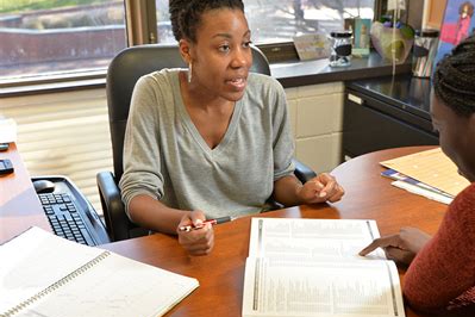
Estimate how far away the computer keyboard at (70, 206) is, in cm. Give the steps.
Opposite edges: (31, 177), (109, 241)
Real size ~ 26.0 cm
Apparent size = sqrt((109 - 31)**2 + (241 - 177)**2) = 101 px
Focal length ~ 590 px
Distance from the camera = focal length * real size / apparent size = 590 * 26.0 / 101 = 151.9 cm
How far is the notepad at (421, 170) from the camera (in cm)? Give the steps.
Opposite edges: (384, 160), (458, 193)
Real size ~ 22.2 cm
Apparent size = sqrt((458 - 384)**2 + (193 - 160)**2) = 81 px
Distance from the camera = focal length * real size / apparent size = 590 * 22.2 / 81 = 161.7 cm
